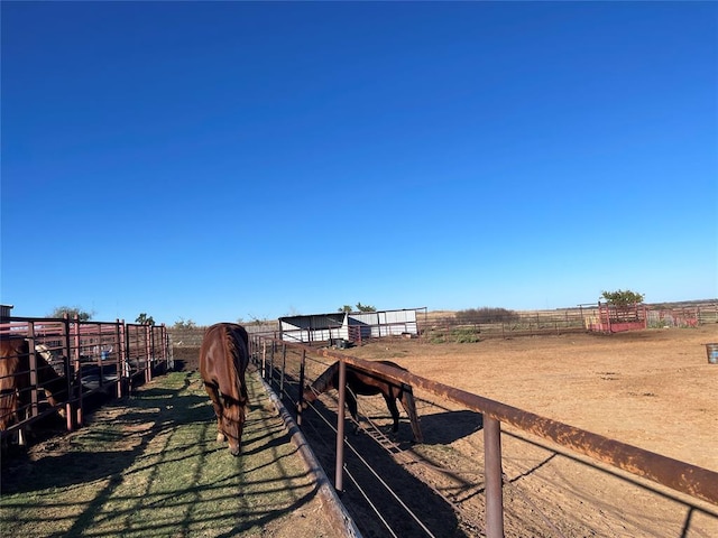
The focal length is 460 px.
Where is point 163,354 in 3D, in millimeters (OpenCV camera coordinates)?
(-6983, 3062, 16438)

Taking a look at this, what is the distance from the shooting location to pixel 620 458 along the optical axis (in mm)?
1133

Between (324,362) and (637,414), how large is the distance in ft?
39.0

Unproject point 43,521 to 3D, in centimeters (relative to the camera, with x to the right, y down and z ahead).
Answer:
(-234, 187, 341)

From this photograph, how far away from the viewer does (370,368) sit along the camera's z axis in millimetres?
3115

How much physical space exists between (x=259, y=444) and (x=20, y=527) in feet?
7.75

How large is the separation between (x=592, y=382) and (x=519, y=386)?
6.38ft

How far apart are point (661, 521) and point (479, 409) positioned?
4314 mm

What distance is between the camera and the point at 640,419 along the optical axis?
7973 millimetres

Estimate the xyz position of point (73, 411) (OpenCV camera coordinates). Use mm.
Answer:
(-4093, 2050, 6605)

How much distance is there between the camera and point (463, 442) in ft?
22.5

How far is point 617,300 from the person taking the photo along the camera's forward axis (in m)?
40.3

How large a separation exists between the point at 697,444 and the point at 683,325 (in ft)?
101

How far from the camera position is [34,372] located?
5770 mm

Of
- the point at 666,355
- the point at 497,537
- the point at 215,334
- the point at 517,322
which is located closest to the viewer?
the point at 497,537

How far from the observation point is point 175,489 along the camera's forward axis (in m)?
3.97

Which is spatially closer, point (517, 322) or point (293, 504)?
point (293, 504)

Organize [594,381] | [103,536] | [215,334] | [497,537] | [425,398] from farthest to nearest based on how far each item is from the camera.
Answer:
1. [594,381]
2. [425,398]
3. [215,334]
4. [103,536]
5. [497,537]

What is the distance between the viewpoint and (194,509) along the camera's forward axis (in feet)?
11.6

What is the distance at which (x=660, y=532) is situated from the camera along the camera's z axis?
431 centimetres

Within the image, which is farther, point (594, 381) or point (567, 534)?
point (594, 381)

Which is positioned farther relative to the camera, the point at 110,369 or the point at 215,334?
the point at 110,369

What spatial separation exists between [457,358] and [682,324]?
2266 centimetres
